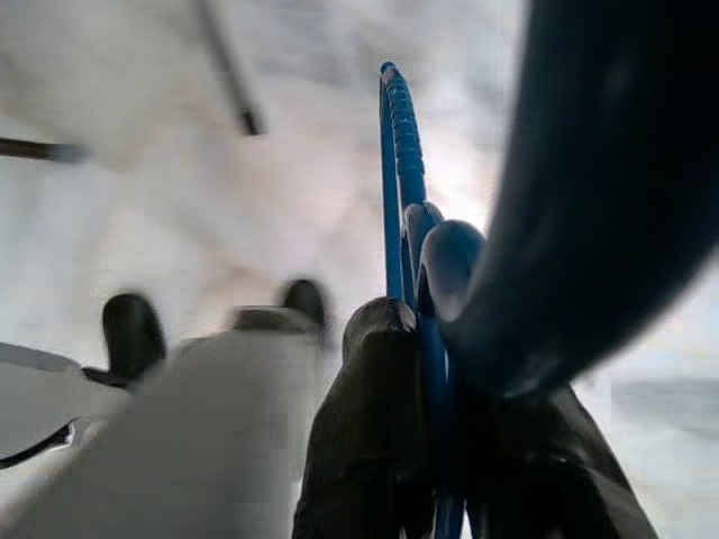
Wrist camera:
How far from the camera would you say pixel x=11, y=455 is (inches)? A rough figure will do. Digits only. 14
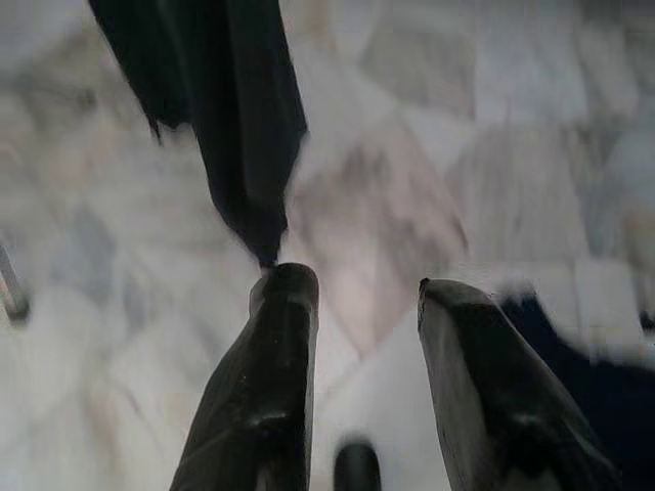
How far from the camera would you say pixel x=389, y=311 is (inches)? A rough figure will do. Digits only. 29
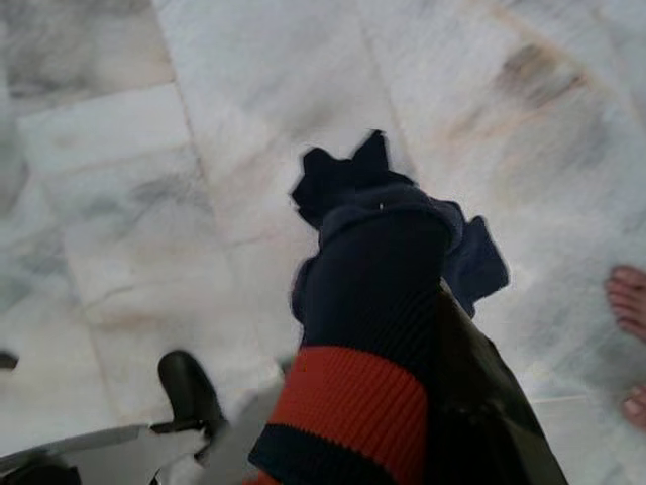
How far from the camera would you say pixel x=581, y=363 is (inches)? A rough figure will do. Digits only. 24
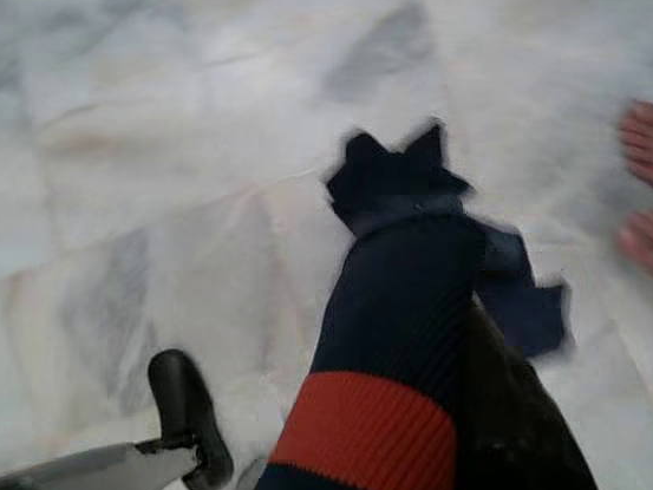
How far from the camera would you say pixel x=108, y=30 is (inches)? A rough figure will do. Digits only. 28
